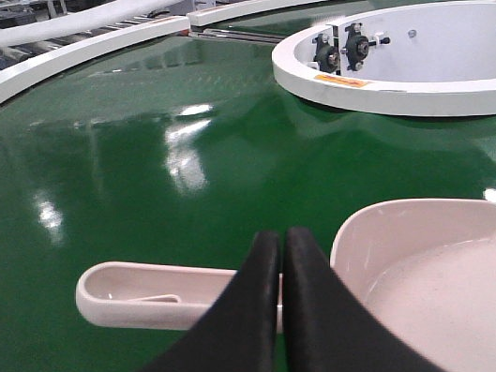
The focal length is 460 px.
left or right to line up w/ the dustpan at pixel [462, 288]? It's right for the dustpan at pixel [462, 288].
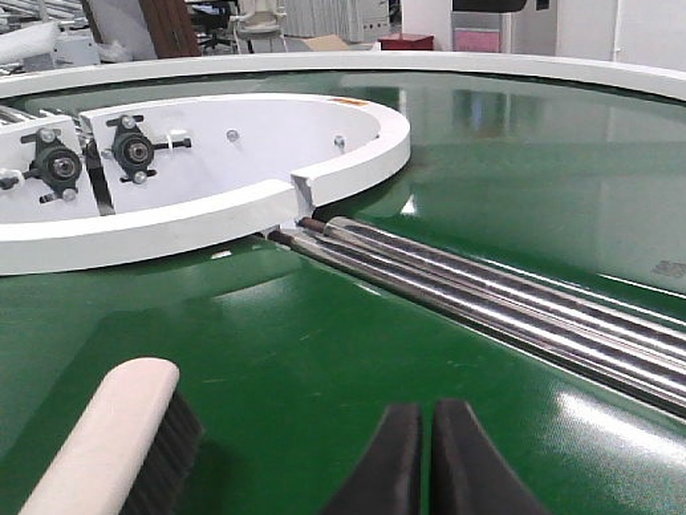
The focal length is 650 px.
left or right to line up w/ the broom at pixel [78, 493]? It's left for the broom at pixel [78, 493].
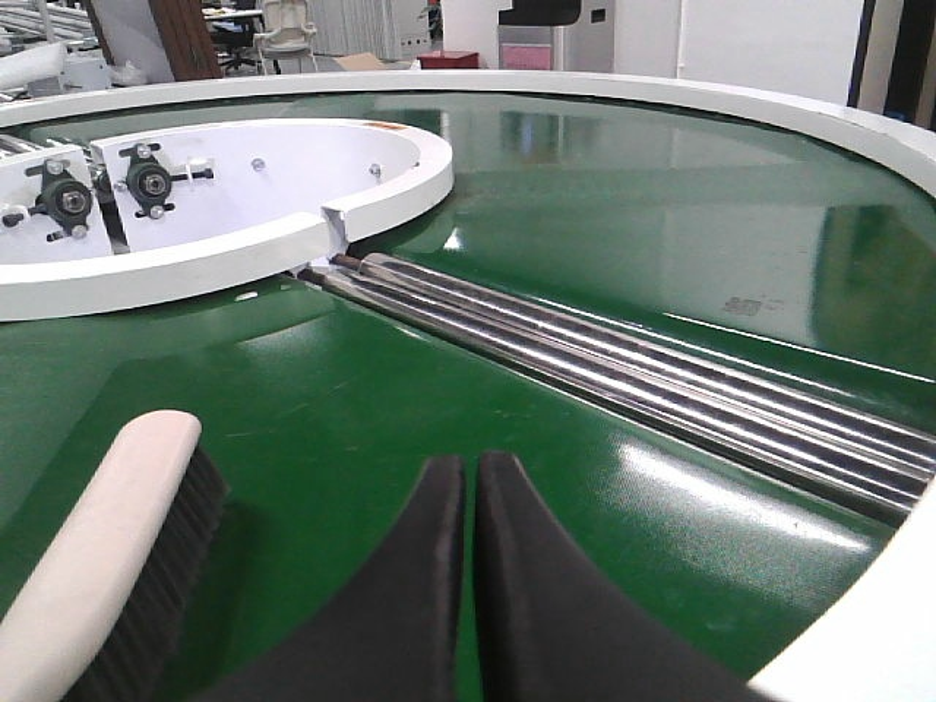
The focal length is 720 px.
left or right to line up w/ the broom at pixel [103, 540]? It's left for the broom at pixel [103, 540].
